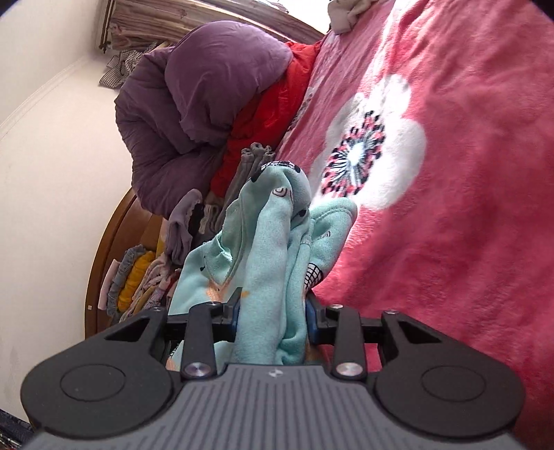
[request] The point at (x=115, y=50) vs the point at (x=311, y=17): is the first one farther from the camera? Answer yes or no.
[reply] No.
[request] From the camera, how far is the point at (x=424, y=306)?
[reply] Maybe 0.137 meters.
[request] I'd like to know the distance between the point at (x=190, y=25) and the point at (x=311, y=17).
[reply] They're about 1.645 meters apart.
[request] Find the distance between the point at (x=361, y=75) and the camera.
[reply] The point at (x=361, y=75) sits about 0.329 meters away.
